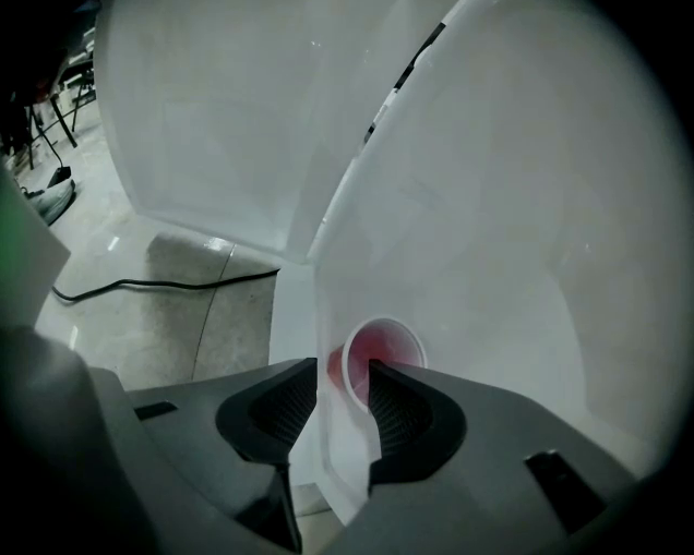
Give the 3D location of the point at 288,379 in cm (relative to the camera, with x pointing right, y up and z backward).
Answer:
(-2.8, -5.0, -7.0)

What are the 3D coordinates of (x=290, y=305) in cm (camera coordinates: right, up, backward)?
(-8.3, -4.2, -23.6)

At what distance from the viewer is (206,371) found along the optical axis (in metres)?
0.159

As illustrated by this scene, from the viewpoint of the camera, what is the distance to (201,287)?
0.200 metres

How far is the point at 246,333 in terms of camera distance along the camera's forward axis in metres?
0.206

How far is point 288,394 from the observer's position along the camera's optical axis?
69 mm

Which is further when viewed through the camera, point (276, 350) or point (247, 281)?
point (247, 281)

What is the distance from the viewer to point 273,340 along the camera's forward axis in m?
0.206

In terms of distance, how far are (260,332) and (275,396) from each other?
0.602 ft

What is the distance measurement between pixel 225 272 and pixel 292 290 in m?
0.115

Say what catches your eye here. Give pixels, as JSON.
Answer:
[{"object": "cup", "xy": [383, 352]}, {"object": "black cable", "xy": [151, 284]}]

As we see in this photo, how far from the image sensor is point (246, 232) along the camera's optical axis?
0.214 metres

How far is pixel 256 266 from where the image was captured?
0.840 ft

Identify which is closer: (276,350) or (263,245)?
(276,350)

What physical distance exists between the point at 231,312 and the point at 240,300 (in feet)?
0.073

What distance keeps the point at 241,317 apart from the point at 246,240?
11.5 centimetres

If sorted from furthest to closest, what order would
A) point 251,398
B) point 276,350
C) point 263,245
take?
point 263,245 → point 276,350 → point 251,398

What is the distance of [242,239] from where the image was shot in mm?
220
